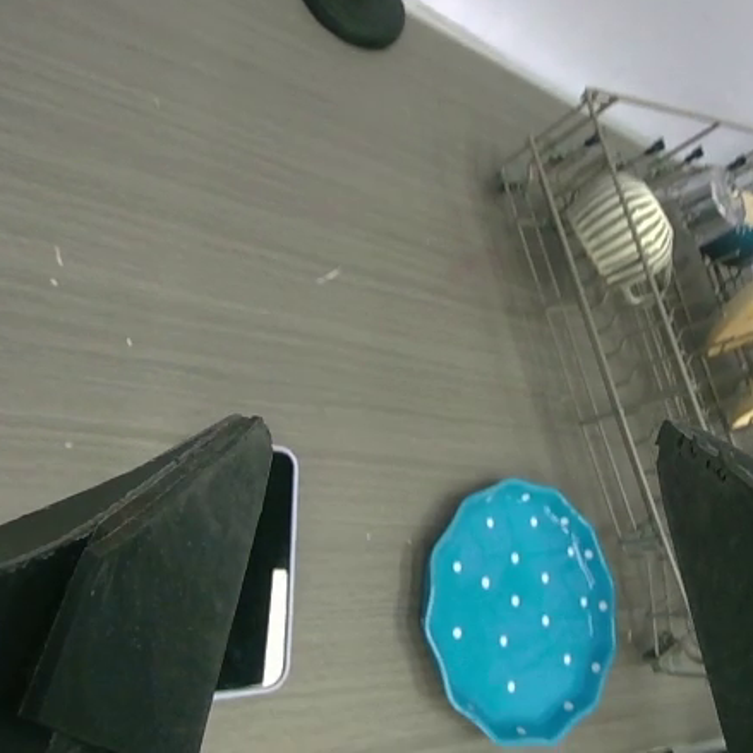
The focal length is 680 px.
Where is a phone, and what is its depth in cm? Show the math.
Position in the image: (256, 668)
Edges: (248, 695), (298, 489)
Apparent size = sqrt((298 - 248)^2 + (695 - 489)^2) = 212 px
Physical size: about 12.6 cm
Depth = focal length * physical size / apparent size = 680 * 12.6 / 212 = 40.4 cm
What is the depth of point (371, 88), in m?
0.624
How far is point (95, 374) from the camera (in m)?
0.407
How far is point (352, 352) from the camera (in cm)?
52.6
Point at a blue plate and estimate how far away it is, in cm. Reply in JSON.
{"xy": [518, 625], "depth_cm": 53.2}
